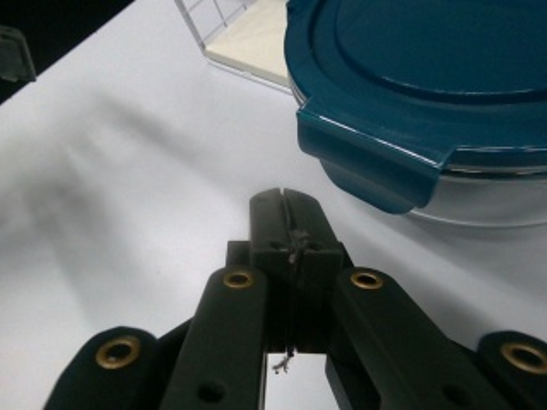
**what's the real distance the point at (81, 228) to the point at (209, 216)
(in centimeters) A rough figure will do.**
About 10 centimetres.

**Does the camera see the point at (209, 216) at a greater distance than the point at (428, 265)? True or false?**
True.

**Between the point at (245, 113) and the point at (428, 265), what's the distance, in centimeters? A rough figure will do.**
About 16 centimetres.

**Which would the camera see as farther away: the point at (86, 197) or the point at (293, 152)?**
The point at (86, 197).

